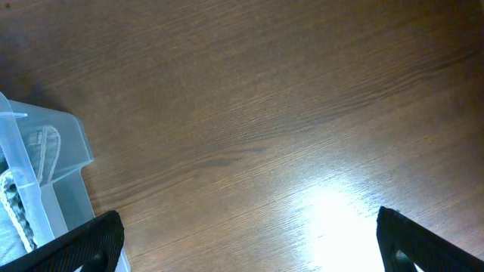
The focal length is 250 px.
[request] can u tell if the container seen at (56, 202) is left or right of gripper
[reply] left
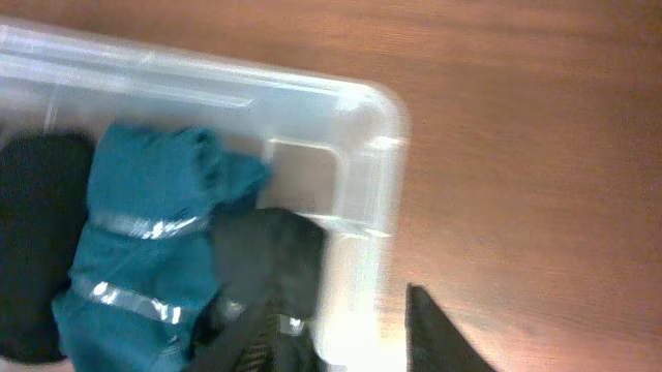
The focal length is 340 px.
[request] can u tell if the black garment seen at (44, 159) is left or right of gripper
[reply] left
